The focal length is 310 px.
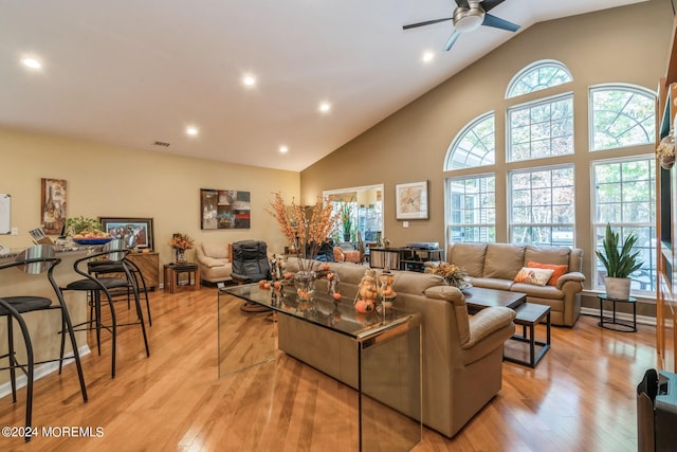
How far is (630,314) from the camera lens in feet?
13.2

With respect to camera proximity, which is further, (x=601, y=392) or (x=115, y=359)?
(x=115, y=359)

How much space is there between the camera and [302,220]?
2.50 m

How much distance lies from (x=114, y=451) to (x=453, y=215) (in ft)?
18.3

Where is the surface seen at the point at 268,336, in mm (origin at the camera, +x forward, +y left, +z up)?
(3539, 803, -1255)

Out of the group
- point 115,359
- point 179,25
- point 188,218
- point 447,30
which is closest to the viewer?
point 115,359

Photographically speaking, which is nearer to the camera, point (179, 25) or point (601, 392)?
point (601, 392)

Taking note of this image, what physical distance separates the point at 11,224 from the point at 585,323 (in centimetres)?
827

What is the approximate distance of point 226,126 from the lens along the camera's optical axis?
5730mm

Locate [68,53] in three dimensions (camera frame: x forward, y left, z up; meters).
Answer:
(3.52, 3.06, 1.95)

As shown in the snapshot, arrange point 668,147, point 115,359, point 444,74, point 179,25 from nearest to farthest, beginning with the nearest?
point 668,147 → point 115,359 → point 179,25 → point 444,74

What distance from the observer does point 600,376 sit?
2.59 meters

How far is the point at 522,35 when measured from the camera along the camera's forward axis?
4.99m

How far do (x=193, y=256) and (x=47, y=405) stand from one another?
470cm

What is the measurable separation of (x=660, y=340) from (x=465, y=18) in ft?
11.6

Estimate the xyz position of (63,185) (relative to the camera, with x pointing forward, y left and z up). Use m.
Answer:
(5.22, 4.62, 0.68)

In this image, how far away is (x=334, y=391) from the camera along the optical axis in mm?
2424

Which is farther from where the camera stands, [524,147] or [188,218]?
[188,218]

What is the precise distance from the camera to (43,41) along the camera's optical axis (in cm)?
331

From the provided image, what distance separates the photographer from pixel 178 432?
1947mm

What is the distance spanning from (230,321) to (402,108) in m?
5.19

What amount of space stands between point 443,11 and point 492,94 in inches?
74.9

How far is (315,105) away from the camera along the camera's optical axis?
220 inches
